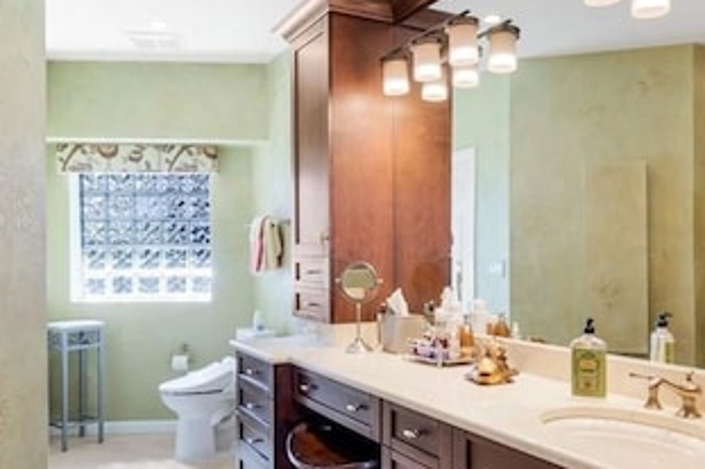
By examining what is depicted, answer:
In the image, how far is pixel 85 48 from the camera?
4643mm

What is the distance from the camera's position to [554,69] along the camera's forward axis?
2400 millimetres

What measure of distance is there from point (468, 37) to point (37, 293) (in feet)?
7.43

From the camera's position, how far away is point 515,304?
8.37 ft

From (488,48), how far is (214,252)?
3249 mm

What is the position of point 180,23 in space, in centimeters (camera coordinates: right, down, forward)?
(-98, -120, 415)

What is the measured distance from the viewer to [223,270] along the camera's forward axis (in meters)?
5.37

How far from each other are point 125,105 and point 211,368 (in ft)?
6.11

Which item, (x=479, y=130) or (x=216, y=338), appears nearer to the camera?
(x=479, y=130)

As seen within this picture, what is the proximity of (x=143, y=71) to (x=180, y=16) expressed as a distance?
980mm

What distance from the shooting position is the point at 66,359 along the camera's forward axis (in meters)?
4.98

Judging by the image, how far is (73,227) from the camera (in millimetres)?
5280

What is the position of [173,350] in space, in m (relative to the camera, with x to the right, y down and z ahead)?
(-1.33, 0.87, 5.28)

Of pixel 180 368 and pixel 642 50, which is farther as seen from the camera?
pixel 180 368

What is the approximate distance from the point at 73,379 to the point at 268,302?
1.55 metres

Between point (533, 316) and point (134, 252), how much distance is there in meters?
3.69

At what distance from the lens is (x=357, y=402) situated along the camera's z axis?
7.71 ft

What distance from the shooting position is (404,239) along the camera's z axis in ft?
10.5

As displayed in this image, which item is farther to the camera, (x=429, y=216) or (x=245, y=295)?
(x=245, y=295)

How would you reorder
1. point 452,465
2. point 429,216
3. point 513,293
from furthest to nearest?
point 429,216 > point 513,293 > point 452,465

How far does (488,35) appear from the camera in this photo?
263 cm

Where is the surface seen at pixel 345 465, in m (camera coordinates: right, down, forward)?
(-0.02, 0.76, 2.27)

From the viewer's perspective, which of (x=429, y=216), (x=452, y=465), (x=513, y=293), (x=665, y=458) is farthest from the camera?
(x=429, y=216)
